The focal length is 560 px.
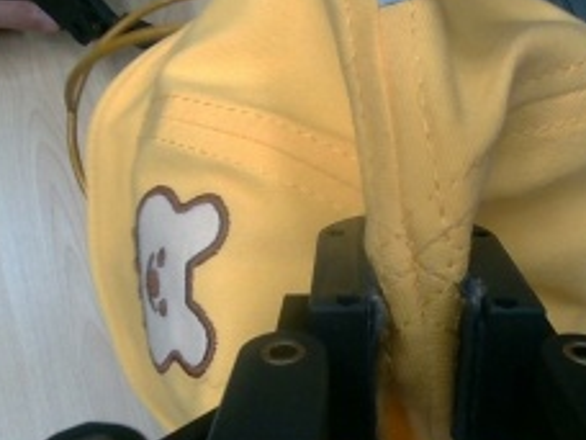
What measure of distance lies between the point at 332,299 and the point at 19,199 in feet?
1.373

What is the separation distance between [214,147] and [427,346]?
0.069 metres

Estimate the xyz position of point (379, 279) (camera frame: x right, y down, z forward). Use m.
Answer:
(0.014, 0.009, 0.087)

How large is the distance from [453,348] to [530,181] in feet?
0.182

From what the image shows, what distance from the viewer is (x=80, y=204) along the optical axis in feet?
1.452

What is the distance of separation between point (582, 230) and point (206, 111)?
9.6 centimetres

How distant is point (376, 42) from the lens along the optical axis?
83mm

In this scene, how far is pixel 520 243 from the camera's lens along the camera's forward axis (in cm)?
13.2

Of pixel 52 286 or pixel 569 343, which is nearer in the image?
pixel 569 343

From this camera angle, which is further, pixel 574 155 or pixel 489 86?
pixel 574 155

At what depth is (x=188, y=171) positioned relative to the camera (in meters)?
0.132

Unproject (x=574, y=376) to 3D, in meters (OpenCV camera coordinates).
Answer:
(0.034, 0.019, 0.064)

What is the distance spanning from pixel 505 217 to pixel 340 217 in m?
0.041

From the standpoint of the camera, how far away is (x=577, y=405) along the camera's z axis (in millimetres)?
59

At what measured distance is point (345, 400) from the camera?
0.079 metres

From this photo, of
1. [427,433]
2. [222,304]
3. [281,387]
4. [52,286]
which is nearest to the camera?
[281,387]

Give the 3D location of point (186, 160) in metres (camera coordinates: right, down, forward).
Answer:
(-0.024, -0.014, 0.133)

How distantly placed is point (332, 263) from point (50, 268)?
38.4 cm

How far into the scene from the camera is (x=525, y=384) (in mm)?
76

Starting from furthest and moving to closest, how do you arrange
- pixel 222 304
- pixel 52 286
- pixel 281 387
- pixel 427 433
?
pixel 52 286
pixel 222 304
pixel 427 433
pixel 281 387

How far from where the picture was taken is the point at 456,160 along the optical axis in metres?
0.084

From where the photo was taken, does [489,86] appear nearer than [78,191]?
Yes

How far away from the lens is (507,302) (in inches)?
3.04
